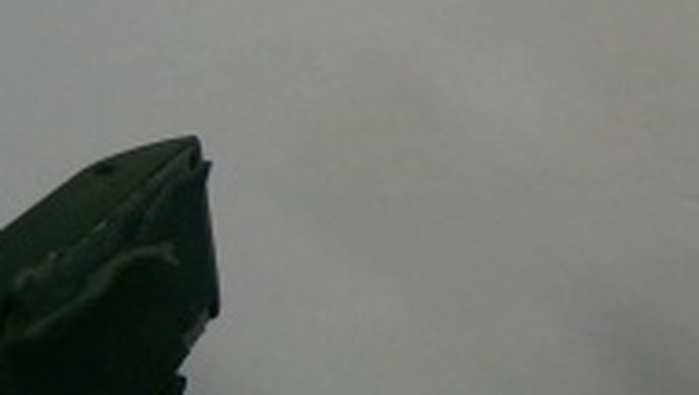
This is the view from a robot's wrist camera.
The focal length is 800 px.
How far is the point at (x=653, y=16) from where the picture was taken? The point at (x=653, y=16) lies at roughly 17.6 cm from the camera.
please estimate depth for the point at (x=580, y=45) The point at (x=580, y=45) lies at roughly 17.8 cm from the camera.
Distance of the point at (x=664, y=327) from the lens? In this image, the depth of the point at (x=664, y=327) is roughly 15.1 cm.
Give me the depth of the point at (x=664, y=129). From where the picture was taken, the point at (x=664, y=129) is about 16.5 cm away.
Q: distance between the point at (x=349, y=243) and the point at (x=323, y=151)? A straight line from the point at (x=349, y=243) to the point at (x=323, y=151) would be 2.3 cm long.
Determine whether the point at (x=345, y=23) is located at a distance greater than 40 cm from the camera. no
